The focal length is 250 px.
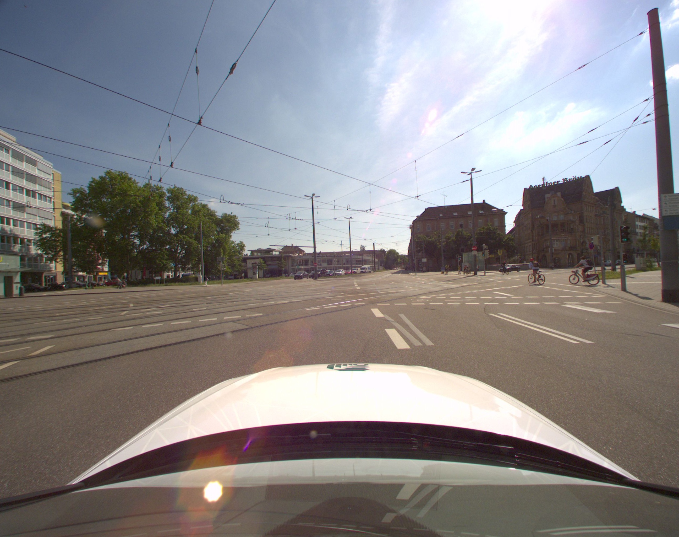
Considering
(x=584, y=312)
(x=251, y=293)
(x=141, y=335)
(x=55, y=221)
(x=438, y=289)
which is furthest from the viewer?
(x=55, y=221)

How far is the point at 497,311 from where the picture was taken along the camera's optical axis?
8.20 m

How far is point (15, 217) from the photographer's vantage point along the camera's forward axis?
1552 inches

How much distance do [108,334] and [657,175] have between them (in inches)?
718

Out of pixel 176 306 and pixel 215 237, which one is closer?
pixel 176 306

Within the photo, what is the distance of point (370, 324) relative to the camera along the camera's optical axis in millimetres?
6695

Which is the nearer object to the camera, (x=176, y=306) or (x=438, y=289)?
(x=176, y=306)

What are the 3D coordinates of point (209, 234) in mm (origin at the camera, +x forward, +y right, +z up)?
(53024, -28056, 6611)

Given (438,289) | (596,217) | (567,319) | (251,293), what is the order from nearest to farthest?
(567,319)
(438,289)
(251,293)
(596,217)

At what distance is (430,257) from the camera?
2983 inches

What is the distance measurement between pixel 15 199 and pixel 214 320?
5801 centimetres

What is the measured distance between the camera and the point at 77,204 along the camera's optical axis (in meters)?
43.2

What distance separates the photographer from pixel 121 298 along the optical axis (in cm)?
1902

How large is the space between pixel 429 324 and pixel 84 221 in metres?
57.4

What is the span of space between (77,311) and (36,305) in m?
8.62

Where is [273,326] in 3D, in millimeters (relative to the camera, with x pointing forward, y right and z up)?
(6711, -1874, -1541)

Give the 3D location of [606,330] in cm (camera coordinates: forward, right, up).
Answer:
(564, 583, -139)

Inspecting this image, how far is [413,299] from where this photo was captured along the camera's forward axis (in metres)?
11.3

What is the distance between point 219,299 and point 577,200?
99.7m

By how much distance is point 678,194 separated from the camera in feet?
29.1

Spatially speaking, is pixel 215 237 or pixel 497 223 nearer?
pixel 215 237

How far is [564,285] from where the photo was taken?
16088mm

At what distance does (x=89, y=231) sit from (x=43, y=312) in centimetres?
3880
